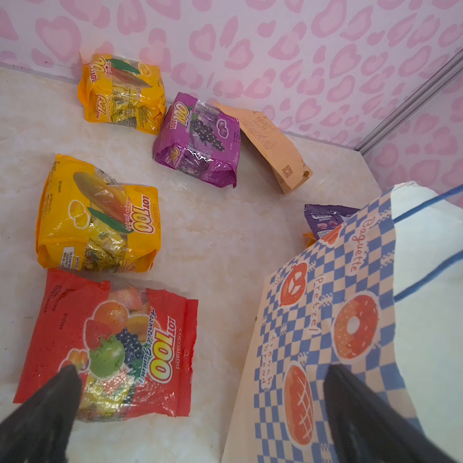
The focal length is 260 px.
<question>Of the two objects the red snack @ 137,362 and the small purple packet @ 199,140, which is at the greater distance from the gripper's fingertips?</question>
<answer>the small purple packet</answer>
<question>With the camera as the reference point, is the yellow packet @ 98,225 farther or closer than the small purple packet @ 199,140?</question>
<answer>closer</answer>
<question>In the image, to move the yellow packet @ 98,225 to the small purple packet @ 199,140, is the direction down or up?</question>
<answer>up</answer>
